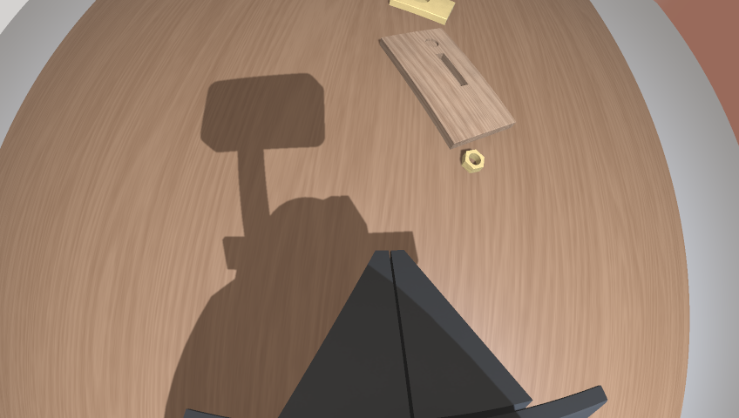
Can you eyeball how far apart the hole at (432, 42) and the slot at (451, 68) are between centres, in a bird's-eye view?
3.8 centimeters
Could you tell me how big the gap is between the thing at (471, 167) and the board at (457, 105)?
0.9 centimeters
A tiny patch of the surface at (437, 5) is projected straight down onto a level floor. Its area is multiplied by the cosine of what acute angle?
0°
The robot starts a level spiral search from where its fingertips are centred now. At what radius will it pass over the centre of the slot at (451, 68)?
20.4 centimeters
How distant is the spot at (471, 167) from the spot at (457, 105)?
5.8 centimeters
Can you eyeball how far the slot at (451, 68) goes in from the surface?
0.9 centimeters
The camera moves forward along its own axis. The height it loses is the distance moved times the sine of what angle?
70°
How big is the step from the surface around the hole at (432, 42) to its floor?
0.3 centimeters
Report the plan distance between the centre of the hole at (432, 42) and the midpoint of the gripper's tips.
23.2 centimeters
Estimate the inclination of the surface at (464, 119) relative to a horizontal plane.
0°
